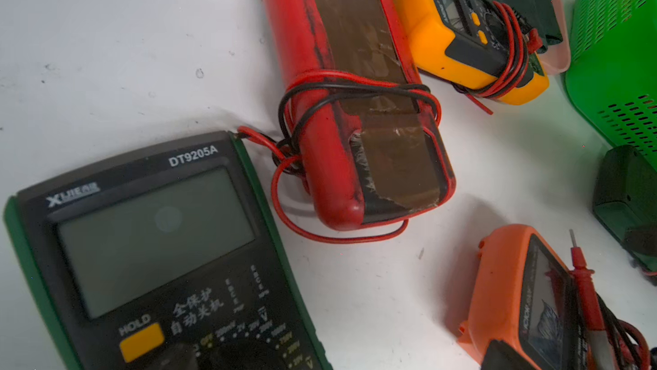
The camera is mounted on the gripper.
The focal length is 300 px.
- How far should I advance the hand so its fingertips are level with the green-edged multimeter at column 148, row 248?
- 3 cm.
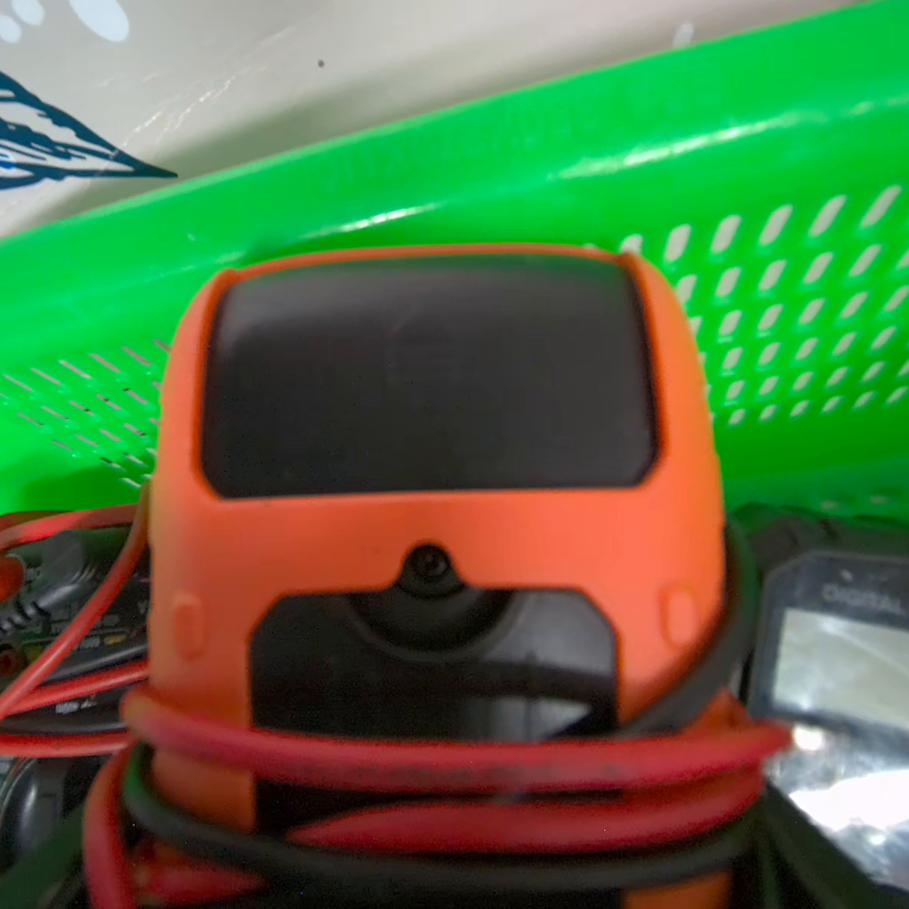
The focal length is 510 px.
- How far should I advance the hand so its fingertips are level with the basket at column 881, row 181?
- 3 cm.
